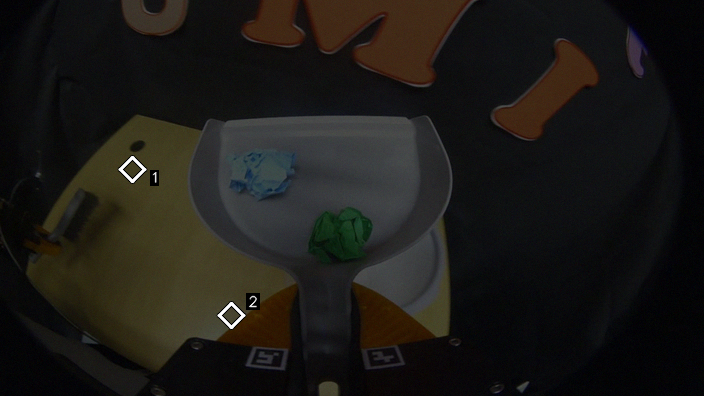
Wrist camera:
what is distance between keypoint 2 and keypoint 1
Roughly 42.2 cm
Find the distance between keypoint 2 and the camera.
Roughly 30.5 cm
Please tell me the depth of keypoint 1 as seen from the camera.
Roughly 37.1 cm
